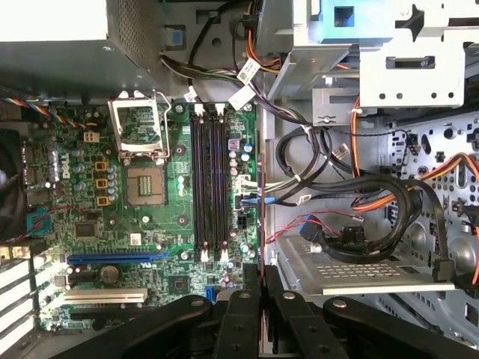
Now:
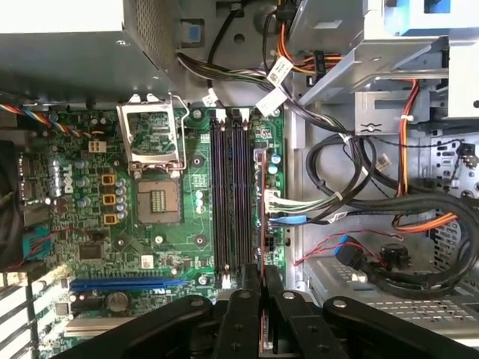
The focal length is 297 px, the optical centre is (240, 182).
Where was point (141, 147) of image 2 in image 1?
[130, 138]
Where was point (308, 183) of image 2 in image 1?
[277, 169]
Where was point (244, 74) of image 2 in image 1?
[219, 73]
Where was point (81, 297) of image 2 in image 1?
[77, 269]
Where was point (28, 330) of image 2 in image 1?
[30, 300]
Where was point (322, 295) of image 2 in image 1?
[284, 265]
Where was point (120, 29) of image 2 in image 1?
[104, 38]
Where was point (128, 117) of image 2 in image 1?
[118, 111]
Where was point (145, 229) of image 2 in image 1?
[134, 210]
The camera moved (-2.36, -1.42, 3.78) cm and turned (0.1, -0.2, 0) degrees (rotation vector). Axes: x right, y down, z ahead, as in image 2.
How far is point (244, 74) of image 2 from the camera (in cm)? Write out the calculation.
Match in image 1: (219, 73)
Lens distortion: small
Without the rotation = (219, 73) rotated by (-0.1, 0.2, 0) degrees = (220, 74)
Disparity in x = 220 - 244 = -24 px
Pixels from centre = 220 - 240 = -20 px
Depth = (focal length × move right - pixels from centre × move ahead) / disparity = (297 × (-2.36) - (-20) × 3.78) / (-24) = (-700.92 - (-75.6)) / (-24) = -625.32 / (-24) = 26.1 cm
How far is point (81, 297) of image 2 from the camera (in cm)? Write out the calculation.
Match in image 1: (77, 269)
Lens distortion: small
Without the rotation = (77, 269) rotated by (-0.1, 0.2, 0) degrees = (78, 269)
Disparity in y = 269 - 297 = -28 px
Pixels from centre = 269 - 182 = 87 px
Depth = (focal length × move down - pixels from centre × move ahead) / disparity = (297 × (-1.42) - 87 × 3.78) / (-28) = (-421.74 - 328.86) / (-28) = -750.6 / (-28) = 26.8 cm
